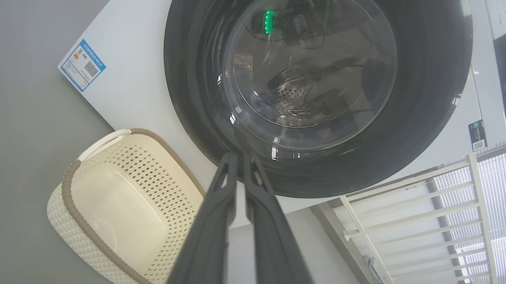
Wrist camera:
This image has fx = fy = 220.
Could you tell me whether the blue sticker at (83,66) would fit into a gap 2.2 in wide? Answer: no
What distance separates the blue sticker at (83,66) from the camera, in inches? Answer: about 18.0 in
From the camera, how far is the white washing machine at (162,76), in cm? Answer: about 43.3 cm
